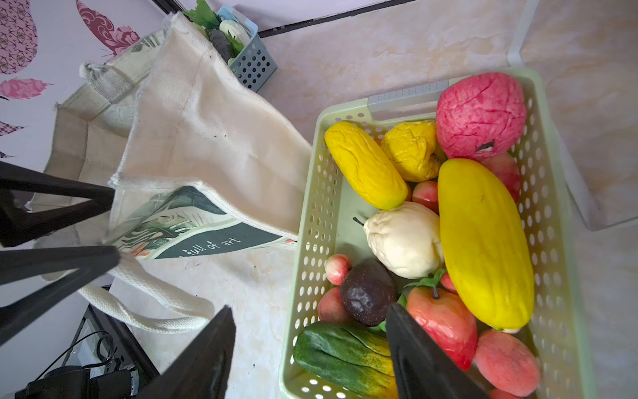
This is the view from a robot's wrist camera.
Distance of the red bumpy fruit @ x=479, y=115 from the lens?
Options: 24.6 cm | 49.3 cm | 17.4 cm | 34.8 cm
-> 17.4 cm
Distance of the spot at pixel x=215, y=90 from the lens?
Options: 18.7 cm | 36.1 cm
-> 18.7 cm
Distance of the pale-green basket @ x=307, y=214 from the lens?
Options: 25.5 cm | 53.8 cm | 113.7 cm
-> 25.5 cm
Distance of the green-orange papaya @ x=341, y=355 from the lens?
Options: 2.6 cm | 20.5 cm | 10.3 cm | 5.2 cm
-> 20.5 cm
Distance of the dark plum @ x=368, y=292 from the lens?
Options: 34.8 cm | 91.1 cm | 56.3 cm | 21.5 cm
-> 21.5 cm
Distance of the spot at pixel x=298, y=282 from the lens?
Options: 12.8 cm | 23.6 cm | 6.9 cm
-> 23.6 cm
